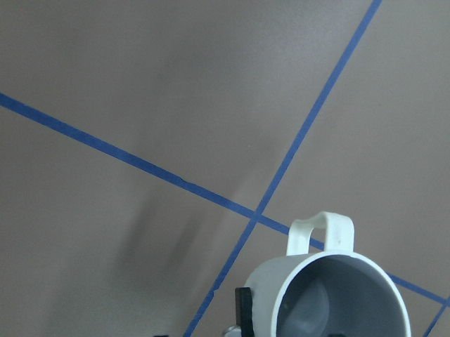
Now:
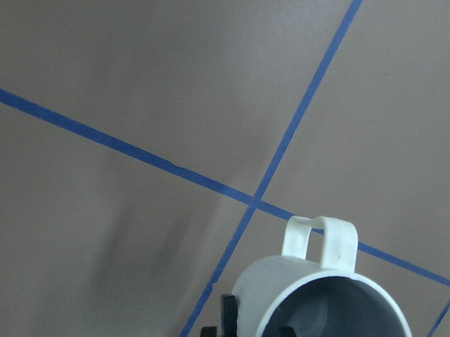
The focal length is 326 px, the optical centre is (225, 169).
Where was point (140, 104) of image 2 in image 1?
[158, 126]
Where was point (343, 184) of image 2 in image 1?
[337, 203]
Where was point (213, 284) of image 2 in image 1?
[215, 291]
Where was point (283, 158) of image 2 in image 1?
[283, 177]
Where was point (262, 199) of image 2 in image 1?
[263, 213]
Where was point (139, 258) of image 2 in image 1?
[149, 264]
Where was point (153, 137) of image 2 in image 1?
[167, 156]
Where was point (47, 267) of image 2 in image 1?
[65, 269]
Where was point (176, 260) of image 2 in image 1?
[182, 268]
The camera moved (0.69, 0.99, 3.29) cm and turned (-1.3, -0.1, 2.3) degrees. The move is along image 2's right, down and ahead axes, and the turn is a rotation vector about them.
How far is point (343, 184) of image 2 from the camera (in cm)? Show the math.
Match in image 1: (337, 203)
Lens distortion: small
Corrected for the turn = (337, 203) rotated by (1.3, 0.1, -2.3) degrees = (339, 191)
Parallax in y = 191 - 184 = 7 px, too small to triangulate
Depth by eye ≈ 37.3 cm
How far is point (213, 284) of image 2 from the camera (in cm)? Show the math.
Match in image 1: (215, 291)
Lens distortion: small
Corrected for the turn = (215, 291) rotated by (1.3, 0.1, -2.3) degrees = (220, 283)
Parallax in x = 220 - 213 = 7 px, too small to triangulate
Depth by eye ≈ 35.8 cm
